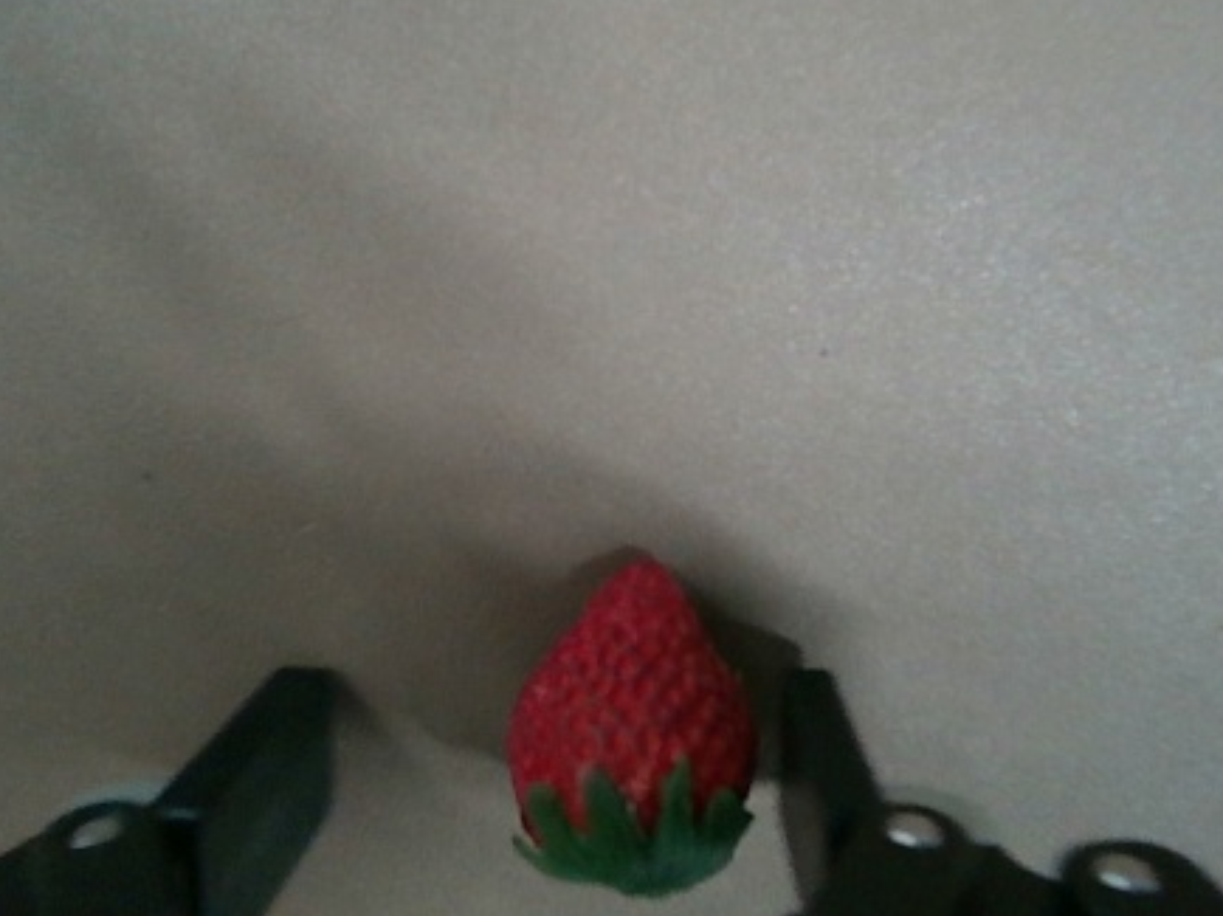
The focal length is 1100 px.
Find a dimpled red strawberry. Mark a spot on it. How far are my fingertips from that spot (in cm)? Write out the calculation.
Where the fingertips would meet: pixel (554, 754), depth ≈ 16.4 cm
Dimpled red strawberry: pixel (629, 737), depth ≈ 12.3 cm
Ahead = object depth - fingertip depth = 12.3 - 16.4 = -4.1 cm
Right of the fingertips ≈ 1.1 cm
Down from the fingertips ≈ -1.8 cm
Distance = √(ahead² + right² + down²) = √((-4.1)² + 1.1² + (-1.8)²) = 4.6 cm
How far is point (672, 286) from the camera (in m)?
0.136
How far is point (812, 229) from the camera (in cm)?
13.6
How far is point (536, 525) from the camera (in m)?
0.139
